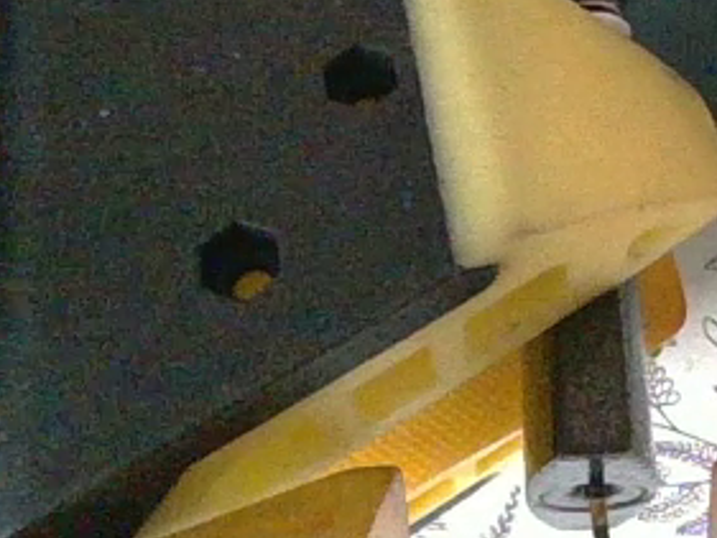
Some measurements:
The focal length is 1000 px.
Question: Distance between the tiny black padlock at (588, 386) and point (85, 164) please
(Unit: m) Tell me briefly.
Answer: ~0.047 m

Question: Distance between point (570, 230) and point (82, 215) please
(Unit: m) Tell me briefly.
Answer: ~0.036 m

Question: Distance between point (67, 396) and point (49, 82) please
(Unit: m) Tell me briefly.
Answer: ~0.025 m

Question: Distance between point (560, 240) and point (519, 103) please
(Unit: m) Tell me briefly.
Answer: ~0.011 m

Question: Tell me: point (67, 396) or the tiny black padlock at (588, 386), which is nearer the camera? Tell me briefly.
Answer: Point (67, 396) is closer to the camera.

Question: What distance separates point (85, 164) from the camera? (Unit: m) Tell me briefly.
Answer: About 0.078 m.

